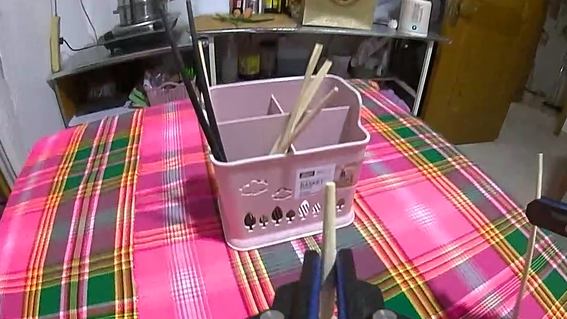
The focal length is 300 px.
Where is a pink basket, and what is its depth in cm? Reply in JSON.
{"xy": [271, 197], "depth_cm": 27.2}
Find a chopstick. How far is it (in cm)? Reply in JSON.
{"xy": [201, 69], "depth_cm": 22.3}
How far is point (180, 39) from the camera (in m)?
1.01
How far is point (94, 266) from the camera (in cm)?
24.5
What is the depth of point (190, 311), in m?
0.23
